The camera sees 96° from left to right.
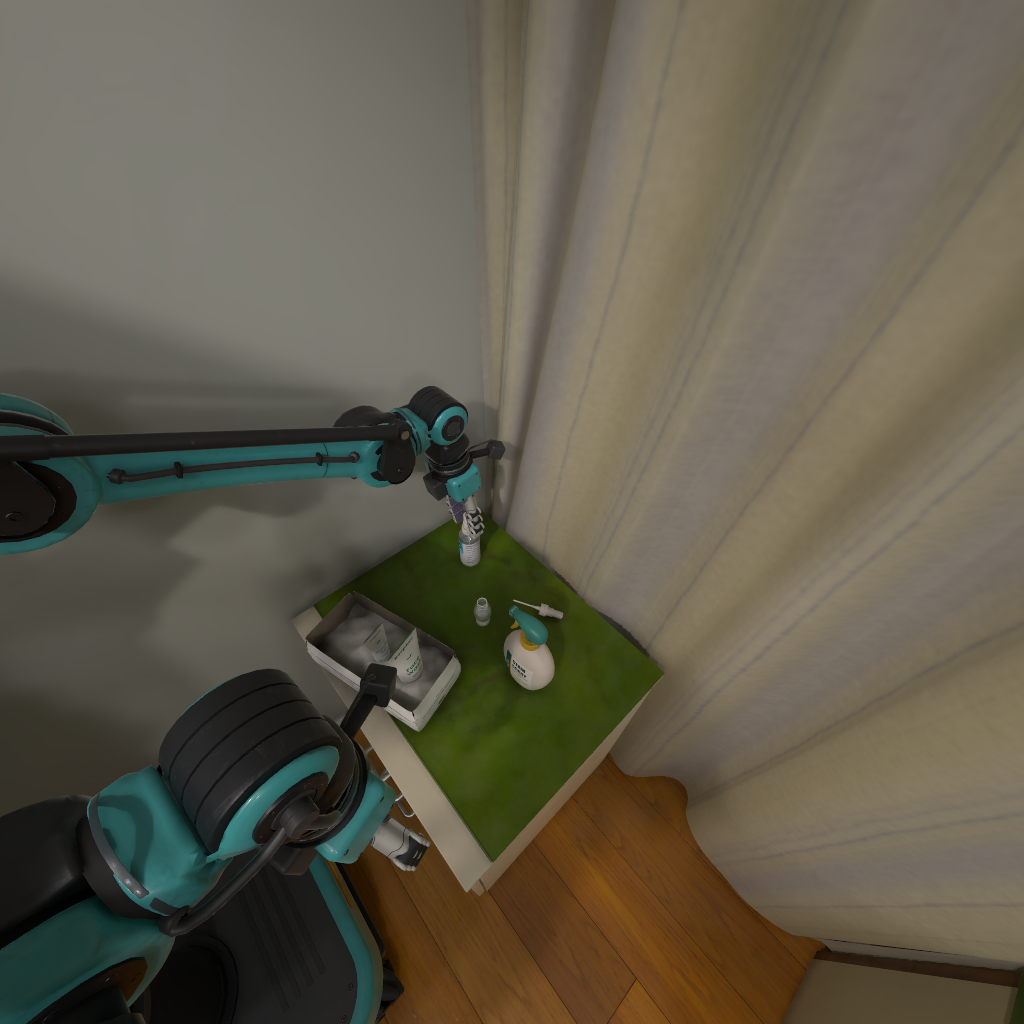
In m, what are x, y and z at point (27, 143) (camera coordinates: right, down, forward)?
(-0.370, -0.282, 0.350)

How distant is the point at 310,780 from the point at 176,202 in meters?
0.511

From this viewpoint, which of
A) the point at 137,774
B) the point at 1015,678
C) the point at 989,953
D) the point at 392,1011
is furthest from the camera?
the point at 392,1011

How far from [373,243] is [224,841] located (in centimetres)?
60.3

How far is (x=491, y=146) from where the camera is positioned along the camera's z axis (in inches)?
23.19

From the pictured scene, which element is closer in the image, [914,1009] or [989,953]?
[989,953]

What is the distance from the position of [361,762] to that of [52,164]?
0.522 metres

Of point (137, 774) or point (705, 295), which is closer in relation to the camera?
point (137, 774)

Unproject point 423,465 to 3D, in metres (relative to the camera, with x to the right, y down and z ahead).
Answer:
(-0.167, -0.088, 0.864)

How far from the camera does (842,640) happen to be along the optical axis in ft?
1.847

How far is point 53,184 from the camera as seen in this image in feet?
1.213

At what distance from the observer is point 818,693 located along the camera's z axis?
66.3cm

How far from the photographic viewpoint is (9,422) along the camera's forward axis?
33.3 cm

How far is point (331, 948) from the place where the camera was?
814 millimetres

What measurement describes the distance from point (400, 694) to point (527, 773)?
226 millimetres

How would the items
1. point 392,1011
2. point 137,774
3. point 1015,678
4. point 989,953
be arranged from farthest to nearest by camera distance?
1. point 392,1011
2. point 989,953
3. point 1015,678
4. point 137,774

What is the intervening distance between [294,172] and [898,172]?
0.529 meters

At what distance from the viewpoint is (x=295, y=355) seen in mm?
581

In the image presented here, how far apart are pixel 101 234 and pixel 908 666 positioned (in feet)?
3.036

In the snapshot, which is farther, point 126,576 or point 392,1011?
point 392,1011

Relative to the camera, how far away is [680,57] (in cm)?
34.9

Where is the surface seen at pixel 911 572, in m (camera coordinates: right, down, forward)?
(0.389, 0.059, 0.446)

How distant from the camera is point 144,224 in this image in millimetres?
419
